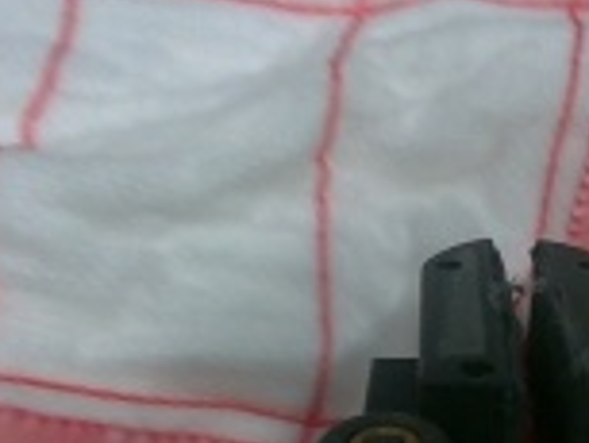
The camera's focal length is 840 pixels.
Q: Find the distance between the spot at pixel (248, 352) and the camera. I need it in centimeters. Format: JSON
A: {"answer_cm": 11.1}
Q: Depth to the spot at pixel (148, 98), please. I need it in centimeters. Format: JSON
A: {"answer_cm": 14.3}
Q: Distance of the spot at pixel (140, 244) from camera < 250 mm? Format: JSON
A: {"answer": true}
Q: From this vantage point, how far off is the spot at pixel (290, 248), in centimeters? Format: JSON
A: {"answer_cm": 12.0}
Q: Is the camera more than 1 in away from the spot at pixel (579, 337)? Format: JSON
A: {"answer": true}
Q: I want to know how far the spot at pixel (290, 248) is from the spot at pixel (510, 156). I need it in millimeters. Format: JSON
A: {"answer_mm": 40}
